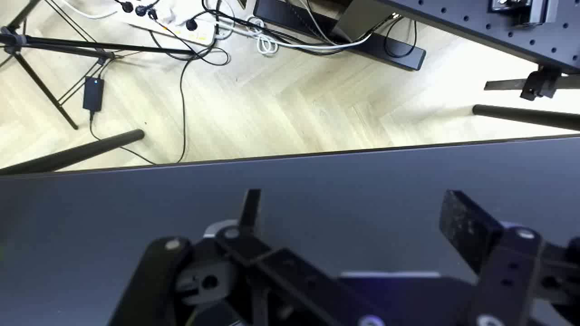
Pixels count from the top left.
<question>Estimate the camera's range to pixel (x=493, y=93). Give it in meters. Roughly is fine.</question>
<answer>1.19 m</answer>
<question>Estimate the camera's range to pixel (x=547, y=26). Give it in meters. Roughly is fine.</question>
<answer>0.46 m</answer>
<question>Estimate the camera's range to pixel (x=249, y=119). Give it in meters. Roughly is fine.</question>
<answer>1.24 m</answer>
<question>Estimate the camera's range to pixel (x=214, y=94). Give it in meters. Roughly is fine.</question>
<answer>1.22 m</answer>
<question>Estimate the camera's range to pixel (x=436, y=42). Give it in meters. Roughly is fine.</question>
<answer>1.16 m</answer>
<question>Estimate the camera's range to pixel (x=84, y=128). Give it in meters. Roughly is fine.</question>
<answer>1.22 m</answer>
